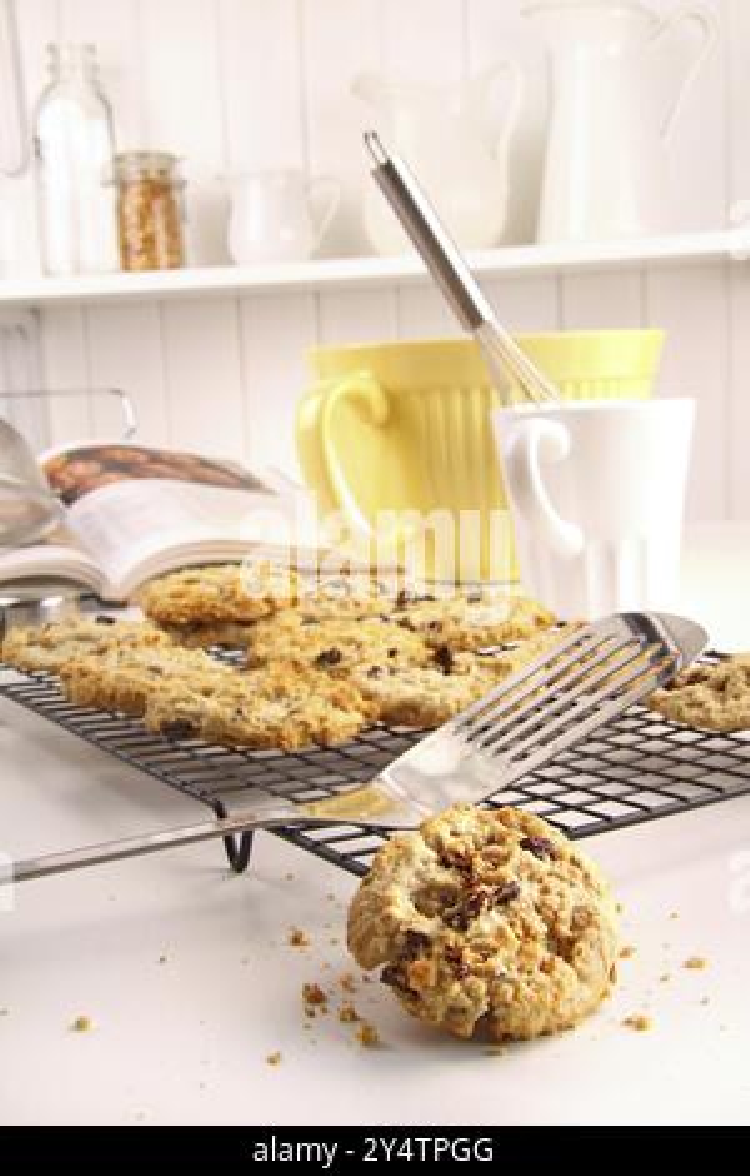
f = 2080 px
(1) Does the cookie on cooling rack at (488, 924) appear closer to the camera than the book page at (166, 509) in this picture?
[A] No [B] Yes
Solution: B
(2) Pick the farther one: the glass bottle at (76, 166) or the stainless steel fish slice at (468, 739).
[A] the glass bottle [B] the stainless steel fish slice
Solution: A
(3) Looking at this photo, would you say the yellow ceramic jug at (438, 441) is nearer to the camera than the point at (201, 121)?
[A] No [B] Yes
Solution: B
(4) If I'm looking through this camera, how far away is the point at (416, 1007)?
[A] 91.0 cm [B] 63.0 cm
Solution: B
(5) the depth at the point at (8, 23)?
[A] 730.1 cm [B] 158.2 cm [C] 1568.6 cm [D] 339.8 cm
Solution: B
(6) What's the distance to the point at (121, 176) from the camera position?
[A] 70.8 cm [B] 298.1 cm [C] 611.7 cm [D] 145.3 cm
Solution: D
